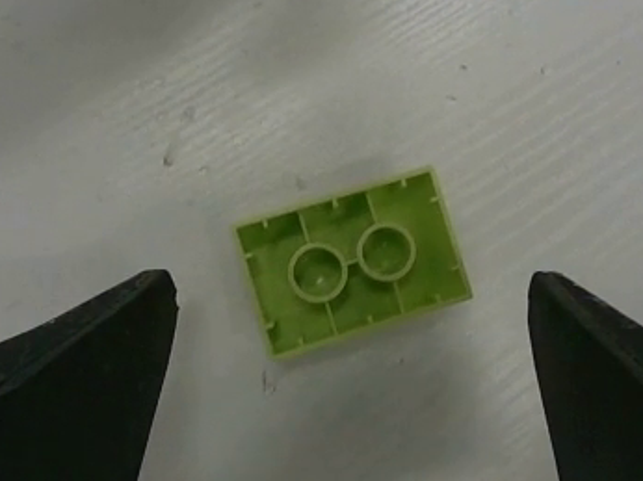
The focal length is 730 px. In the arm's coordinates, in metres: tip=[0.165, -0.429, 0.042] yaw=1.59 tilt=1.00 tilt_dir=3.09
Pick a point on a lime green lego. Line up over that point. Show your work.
Lime green lego: at (367, 259)
Where the gripper would land: (352, 288)
Gap right in the picture ≈ 0.003 m
Gap up in the picture ≈ 0.007 m
Picture right, in the arm's axes = (cos(yaw), sin(yaw)) = (cos(1.59), sin(1.59)) = (-0.019, 1.000)
Picture up, in the arm's axes = (-sin(yaw), cos(yaw)) = (-1.000, -0.019)
Move = gap right × picture right + gap up × picture up = 0.003 × (-0.019, 1.000) + 0.007 × (-1.000, -0.019) = (-0.007, 0.003) m
Target = tip + move = (0.165, -0.429) + (-0.007, 0.003) = (0.158, -0.426) m
Length of the move = √((-0.007)² + 0.003²) = 0.008 m
Lined up to begin with (within 0.02 m)? 0.008 < 0.02, so yes
